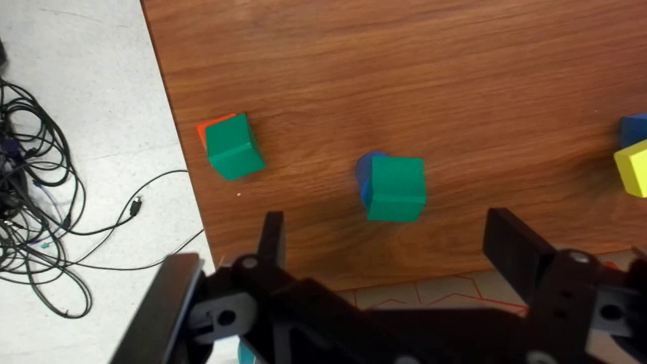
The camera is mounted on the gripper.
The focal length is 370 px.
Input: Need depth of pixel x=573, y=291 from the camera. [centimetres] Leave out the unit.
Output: 9.3
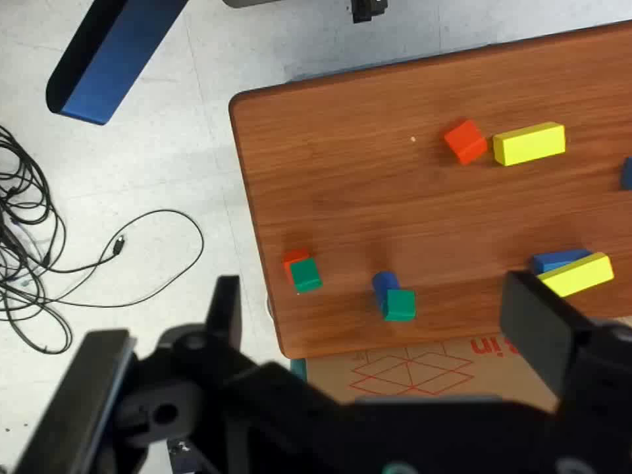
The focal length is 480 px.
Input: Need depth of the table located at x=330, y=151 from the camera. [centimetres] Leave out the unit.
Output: 54.4
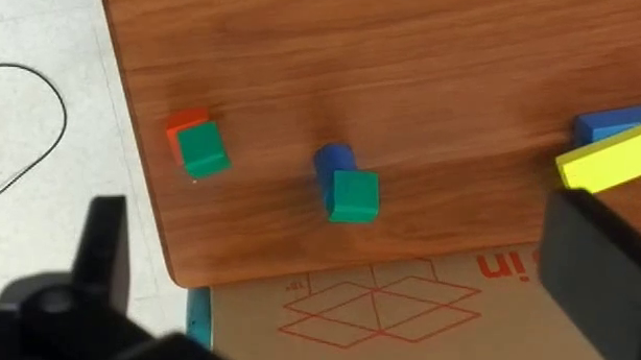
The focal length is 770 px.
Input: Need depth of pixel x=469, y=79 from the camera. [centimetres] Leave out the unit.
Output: 58.0
